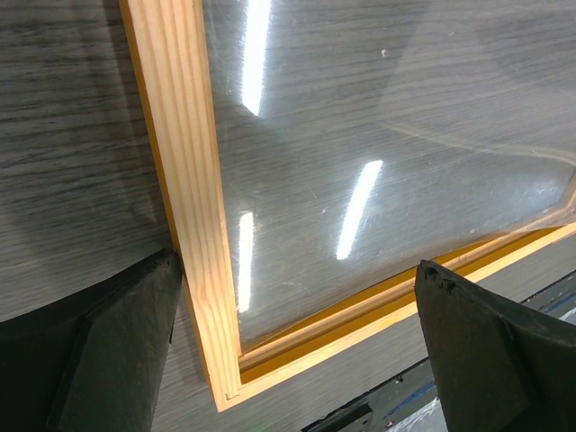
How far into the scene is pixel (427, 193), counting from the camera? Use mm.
220 millimetres

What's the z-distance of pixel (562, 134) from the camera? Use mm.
260 millimetres

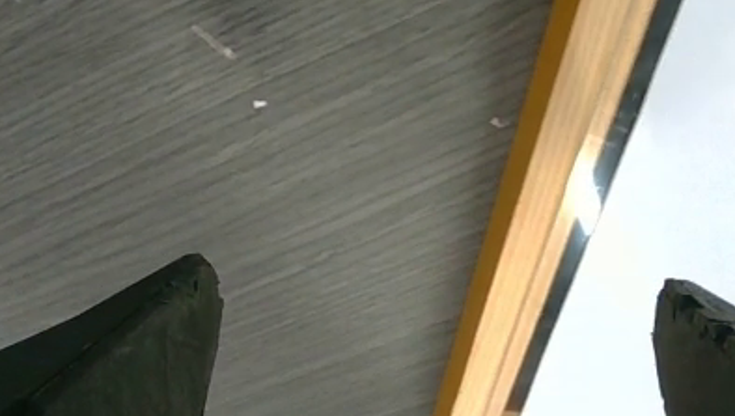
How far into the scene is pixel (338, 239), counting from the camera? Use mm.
215 millimetres

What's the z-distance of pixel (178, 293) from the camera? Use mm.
128 millimetres

